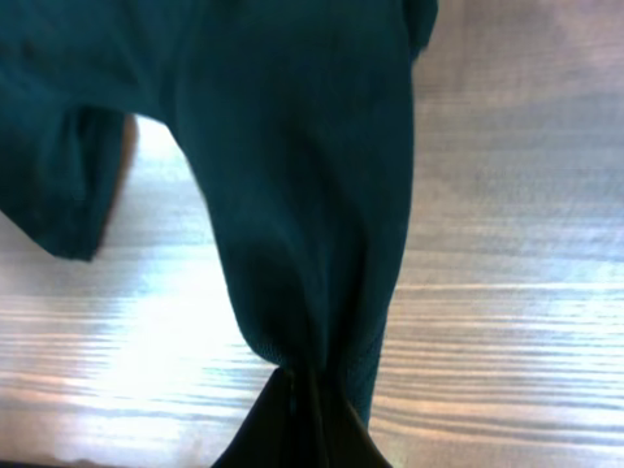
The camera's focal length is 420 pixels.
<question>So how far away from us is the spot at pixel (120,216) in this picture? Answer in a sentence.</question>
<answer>Its depth is about 331 mm.</answer>
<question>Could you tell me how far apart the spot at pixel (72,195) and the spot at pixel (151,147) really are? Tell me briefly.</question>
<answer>Straight line: 80 mm.</answer>
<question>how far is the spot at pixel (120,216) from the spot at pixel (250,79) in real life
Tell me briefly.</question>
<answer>160 mm or so.</answer>
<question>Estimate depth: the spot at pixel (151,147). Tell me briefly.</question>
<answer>303 mm or so.</answer>
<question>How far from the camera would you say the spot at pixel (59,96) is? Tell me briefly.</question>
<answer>298 mm or so.</answer>
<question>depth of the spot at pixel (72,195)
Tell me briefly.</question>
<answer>323 mm from the camera.</answer>
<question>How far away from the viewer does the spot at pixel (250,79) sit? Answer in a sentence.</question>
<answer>The depth is 254 mm.</answer>
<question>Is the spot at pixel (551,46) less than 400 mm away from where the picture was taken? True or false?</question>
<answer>True.</answer>
